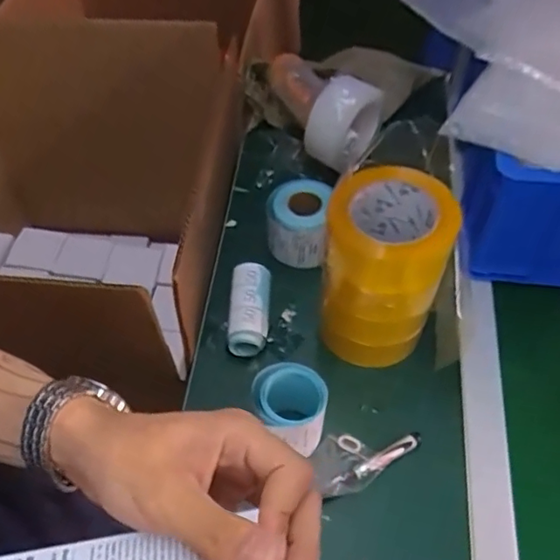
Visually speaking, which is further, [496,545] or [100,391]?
[496,545]

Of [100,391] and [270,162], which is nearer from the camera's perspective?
[100,391]

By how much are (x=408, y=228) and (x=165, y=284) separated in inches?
13.13

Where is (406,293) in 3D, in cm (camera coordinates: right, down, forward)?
(11.5, 1.4, 52.9)

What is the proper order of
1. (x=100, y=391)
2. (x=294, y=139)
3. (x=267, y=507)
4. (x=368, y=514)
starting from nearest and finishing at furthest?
(x=267, y=507) → (x=100, y=391) → (x=368, y=514) → (x=294, y=139)

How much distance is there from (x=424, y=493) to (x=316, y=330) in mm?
208

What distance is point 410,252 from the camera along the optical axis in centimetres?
50.3

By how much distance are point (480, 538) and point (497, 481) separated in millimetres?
56

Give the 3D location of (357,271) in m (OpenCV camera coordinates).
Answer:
(0.069, -0.006, 0.520)

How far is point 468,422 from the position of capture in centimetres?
53.8

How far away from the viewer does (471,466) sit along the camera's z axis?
1.759 ft

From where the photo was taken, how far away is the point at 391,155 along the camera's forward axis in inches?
22.20

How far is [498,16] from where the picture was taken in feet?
2.29

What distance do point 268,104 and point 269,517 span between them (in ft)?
2.32

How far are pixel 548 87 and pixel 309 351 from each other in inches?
13.47

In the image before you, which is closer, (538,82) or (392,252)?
(392,252)

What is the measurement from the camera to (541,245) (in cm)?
64.4

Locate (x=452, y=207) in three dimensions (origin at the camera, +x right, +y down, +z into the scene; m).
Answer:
(0.153, -0.062, 0.527)

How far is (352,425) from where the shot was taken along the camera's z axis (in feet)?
2.00

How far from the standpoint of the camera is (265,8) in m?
1.19

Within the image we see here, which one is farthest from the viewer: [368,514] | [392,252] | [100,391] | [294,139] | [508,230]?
[294,139]

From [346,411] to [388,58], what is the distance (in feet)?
1.87

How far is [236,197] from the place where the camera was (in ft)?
2.60
